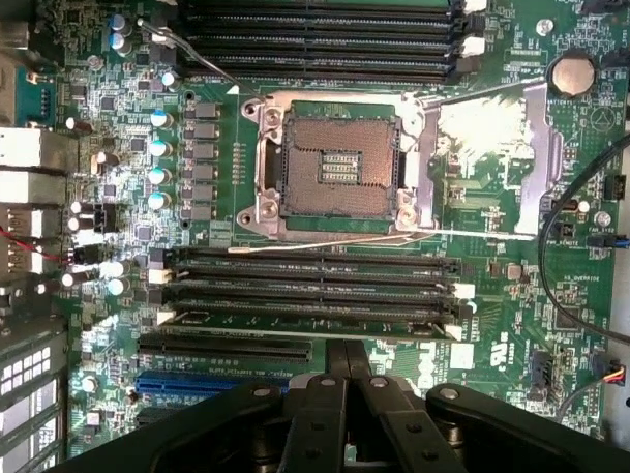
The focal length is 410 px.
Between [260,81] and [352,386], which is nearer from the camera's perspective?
[352,386]

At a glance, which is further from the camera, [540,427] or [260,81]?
[260,81]

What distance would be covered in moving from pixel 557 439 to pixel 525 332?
14.3 cm

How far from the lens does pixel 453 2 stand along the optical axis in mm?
196

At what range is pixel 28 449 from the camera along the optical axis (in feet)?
0.644

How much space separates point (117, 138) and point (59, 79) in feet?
0.143

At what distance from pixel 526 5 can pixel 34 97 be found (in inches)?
9.95

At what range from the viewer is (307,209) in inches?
8.18

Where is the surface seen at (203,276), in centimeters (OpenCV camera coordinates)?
(-5.7, 2.1, 20.9)

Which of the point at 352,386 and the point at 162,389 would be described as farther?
the point at 162,389

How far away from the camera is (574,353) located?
0.689ft

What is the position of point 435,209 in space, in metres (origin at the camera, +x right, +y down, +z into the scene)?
(0.059, -0.013, 0.200)

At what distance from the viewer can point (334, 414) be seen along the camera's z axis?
3.52 inches

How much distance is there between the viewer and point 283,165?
0.207m

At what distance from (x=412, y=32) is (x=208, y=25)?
0.102 metres

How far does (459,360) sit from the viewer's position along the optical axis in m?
0.212

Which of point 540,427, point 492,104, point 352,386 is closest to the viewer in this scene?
point 540,427

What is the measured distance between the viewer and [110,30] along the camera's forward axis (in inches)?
8.22

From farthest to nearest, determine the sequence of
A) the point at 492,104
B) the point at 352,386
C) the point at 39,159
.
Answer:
1. the point at 492,104
2. the point at 39,159
3. the point at 352,386

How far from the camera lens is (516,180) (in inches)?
8.10

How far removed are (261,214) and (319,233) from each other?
0.031m

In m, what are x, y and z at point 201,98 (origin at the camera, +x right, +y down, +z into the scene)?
(-0.059, -0.071, 0.209)

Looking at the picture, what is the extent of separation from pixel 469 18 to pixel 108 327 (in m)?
0.238
